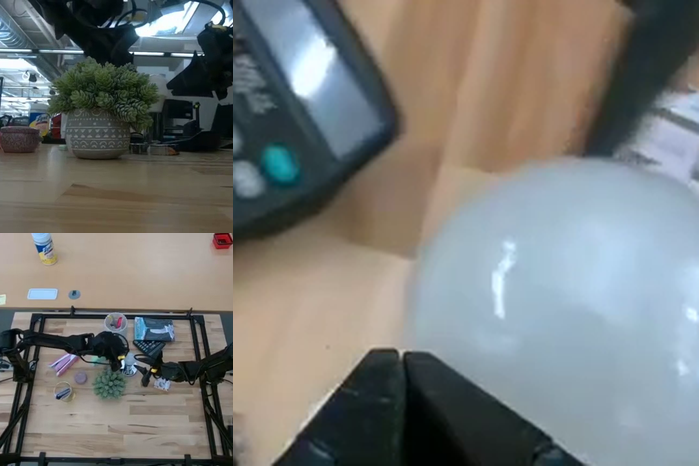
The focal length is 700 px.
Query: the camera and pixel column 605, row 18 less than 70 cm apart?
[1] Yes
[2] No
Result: [1] Yes
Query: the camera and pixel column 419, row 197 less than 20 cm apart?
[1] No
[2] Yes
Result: [1] No
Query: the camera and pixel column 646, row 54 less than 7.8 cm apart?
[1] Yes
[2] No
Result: [2] No
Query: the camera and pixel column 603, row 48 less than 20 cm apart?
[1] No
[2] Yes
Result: [1] No
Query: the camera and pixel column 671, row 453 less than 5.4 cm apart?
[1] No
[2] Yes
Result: [1] No
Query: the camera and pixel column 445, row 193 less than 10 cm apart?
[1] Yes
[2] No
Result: [2] No
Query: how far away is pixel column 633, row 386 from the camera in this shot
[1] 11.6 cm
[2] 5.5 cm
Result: [1] 11.6 cm
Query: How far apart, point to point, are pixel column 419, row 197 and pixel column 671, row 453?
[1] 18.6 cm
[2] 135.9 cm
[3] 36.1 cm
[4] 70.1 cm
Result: [1] 18.6 cm
